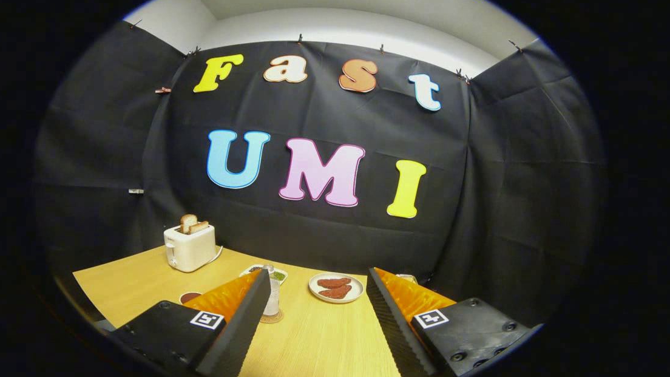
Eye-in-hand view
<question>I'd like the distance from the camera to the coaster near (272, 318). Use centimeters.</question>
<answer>40.9 cm.</answer>
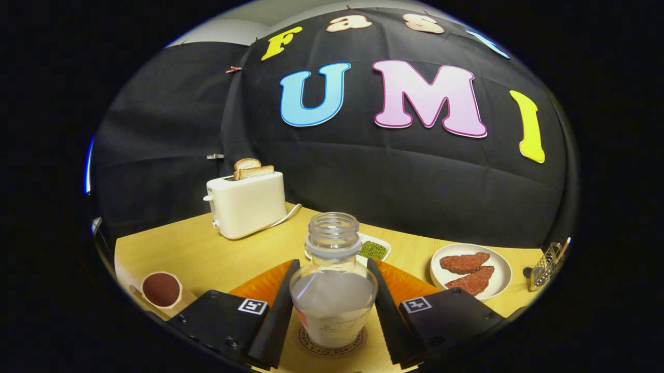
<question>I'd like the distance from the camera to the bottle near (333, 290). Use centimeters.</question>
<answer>8.5 cm.</answer>
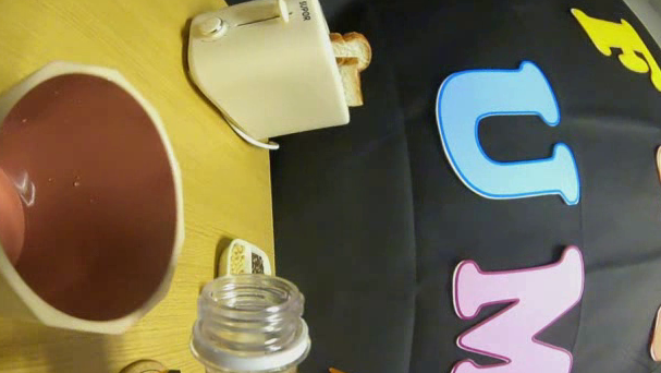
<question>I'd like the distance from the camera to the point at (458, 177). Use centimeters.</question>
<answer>61.1 cm.</answer>
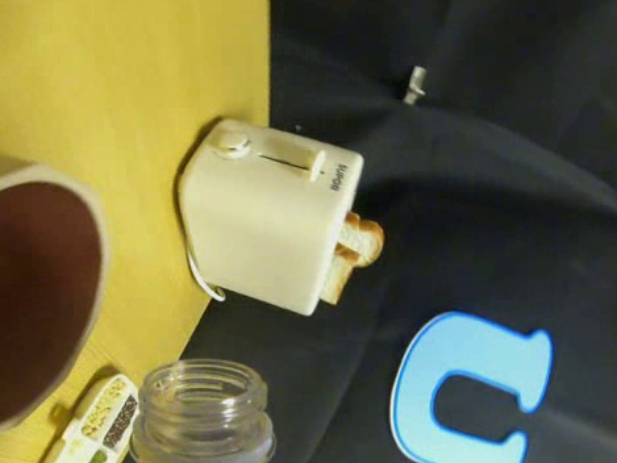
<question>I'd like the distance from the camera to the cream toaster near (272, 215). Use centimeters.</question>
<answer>37.3 cm.</answer>
